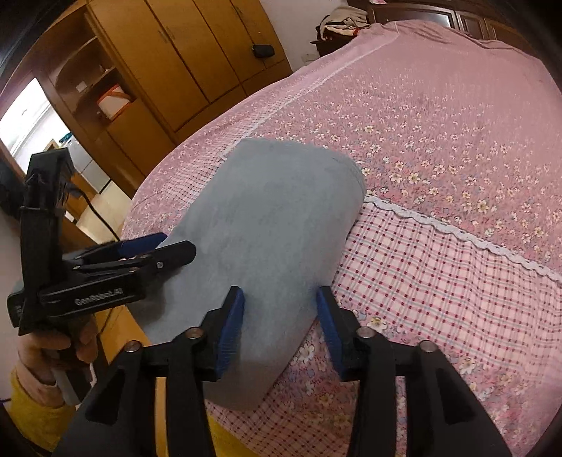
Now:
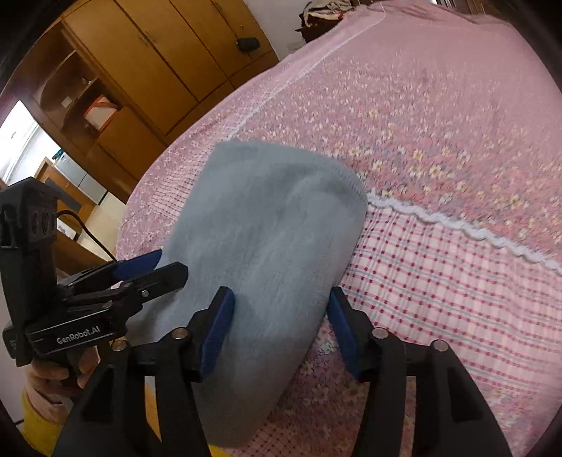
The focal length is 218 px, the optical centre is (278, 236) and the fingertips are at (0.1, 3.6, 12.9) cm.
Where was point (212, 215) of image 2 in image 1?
[224, 205]
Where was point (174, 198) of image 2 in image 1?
[187, 187]
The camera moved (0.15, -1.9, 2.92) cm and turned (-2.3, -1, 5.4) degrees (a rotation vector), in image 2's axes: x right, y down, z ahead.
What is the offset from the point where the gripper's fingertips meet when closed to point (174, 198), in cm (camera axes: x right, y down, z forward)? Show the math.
Match in image 1: (187, 187)
Lens distortion: too large to triangulate
Depth by eye ≈ 22.9 cm
Right of the camera ≈ -12.0 cm
Down from the camera ≈ -4.4 cm
From the fingertips = (right, down, depth) - fingertips = (-12.0, -4.4, 22.9) - (0.1, 3.6, 12.9) = (-12.1, -8.0, 10.0) cm
Between the fingers? no
